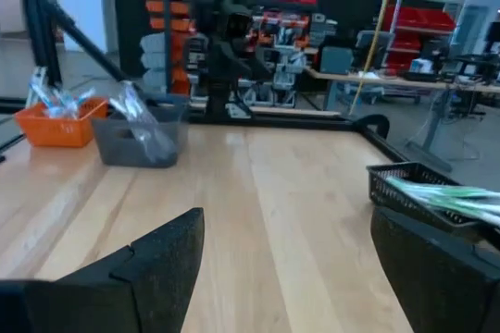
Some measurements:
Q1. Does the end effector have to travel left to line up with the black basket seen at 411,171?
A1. no

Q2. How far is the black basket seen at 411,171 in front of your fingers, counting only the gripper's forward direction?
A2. approx. 354 mm

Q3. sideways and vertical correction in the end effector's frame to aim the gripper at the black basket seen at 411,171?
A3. 235 mm to the right; 118 mm down

